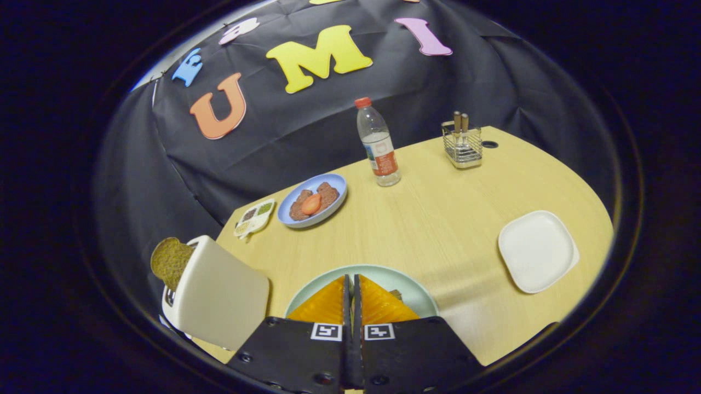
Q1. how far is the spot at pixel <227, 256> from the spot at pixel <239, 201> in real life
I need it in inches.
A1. It comes to 26.5 inches.

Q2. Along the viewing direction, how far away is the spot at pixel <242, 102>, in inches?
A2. I'd say 19.5 inches.

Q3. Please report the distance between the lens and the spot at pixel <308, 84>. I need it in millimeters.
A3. Close to 502 millimeters.

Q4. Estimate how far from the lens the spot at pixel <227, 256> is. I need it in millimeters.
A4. It's 202 millimeters away.

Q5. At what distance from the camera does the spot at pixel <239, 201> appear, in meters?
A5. It's roughly 0.745 meters from the lens.

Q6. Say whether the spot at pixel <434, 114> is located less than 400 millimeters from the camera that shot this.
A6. No.

